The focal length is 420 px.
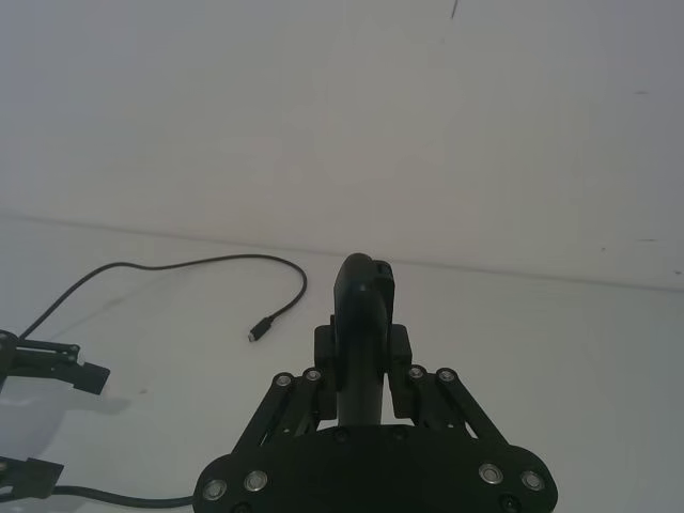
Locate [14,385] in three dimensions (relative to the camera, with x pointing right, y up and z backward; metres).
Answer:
(-0.298, -0.117, -0.376)

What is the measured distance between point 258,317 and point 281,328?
3.7cm

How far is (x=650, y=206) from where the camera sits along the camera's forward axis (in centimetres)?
51.5

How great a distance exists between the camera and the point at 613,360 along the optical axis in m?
0.428

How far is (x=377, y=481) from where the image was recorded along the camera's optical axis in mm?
98

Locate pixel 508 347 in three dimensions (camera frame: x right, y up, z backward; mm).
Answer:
(172, -96, -439)

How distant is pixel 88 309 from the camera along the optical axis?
0.486 meters

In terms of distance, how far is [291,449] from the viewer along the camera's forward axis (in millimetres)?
108

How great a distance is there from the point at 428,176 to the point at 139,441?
0.431 m

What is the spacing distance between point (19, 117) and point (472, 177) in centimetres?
70.1

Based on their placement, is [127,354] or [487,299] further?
[487,299]

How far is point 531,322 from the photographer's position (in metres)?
0.482

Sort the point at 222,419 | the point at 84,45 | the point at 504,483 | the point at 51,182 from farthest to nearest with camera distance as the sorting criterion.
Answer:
1. the point at 51,182
2. the point at 84,45
3. the point at 222,419
4. the point at 504,483

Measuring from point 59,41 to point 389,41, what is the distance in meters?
0.471

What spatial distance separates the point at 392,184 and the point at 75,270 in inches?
17.64

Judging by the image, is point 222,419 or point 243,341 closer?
point 222,419

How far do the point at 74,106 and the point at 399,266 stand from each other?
540 mm

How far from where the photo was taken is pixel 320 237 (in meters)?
0.633

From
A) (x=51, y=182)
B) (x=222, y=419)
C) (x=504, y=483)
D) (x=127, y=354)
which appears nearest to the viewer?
(x=504, y=483)

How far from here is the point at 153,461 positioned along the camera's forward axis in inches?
12.19

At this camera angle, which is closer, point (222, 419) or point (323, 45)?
point (222, 419)

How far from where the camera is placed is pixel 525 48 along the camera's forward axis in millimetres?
456

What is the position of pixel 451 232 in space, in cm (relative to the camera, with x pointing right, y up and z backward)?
(14.9, 3.3, -58.3)
